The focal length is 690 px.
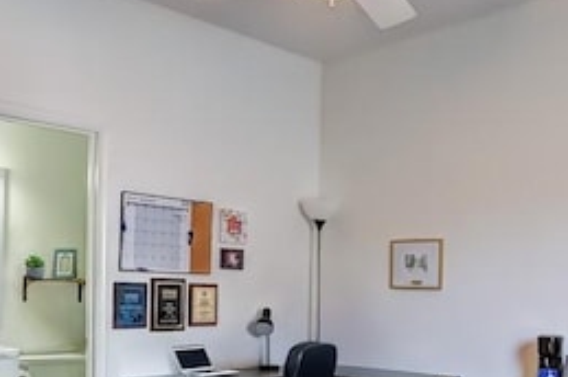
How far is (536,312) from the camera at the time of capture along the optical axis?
370cm

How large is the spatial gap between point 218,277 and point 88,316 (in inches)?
34.0

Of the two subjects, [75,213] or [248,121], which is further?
[75,213]

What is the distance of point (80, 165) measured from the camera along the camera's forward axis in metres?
5.68

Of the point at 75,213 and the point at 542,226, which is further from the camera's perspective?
the point at 75,213

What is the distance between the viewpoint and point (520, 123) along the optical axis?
13.0 ft

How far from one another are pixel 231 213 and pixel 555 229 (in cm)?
202

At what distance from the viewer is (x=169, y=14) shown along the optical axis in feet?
14.5

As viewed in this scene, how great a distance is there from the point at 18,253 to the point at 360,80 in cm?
288

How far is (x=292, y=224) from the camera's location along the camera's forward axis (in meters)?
4.91

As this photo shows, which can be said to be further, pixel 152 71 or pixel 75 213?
pixel 75 213

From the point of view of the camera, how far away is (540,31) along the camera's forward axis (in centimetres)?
394

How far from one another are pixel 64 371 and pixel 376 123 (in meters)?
3.00

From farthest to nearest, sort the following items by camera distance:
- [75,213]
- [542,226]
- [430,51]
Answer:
[75,213] → [430,51] → [542,226]

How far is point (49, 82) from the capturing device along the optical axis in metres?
3.88

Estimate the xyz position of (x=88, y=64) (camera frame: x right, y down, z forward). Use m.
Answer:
(-1.03, -0.64, 4.05)

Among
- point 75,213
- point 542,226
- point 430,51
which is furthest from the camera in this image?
point 75,213

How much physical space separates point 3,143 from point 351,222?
2.69 metres

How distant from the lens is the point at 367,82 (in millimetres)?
4892

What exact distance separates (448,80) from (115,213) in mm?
2153

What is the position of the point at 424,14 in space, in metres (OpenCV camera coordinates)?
(0.84, -1.01, 4.24)

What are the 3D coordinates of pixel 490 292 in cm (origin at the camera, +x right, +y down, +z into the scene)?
(122, 61, 394)

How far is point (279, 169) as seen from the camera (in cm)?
489
